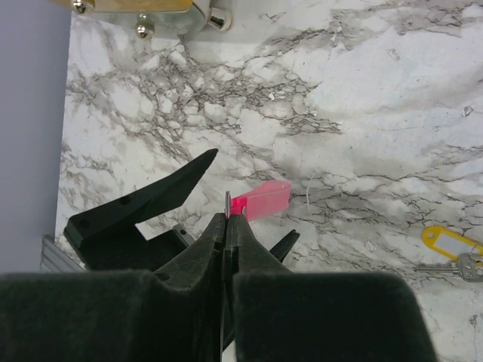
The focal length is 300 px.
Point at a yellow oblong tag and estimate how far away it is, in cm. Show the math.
Location: (440, 239)
Endpoints: (446, 256), (457, 234)
Apparent size = sqrt((457 - 446)**2 + (256 - 234)**2) = 25 px
Real size ~ 2.2 cm
Depth = focal length * real size / apparent size = 300 * 2.2 / 25 = 26.4 cm
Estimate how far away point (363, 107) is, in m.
0.287
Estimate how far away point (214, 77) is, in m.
0.381
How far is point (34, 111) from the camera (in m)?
0.586
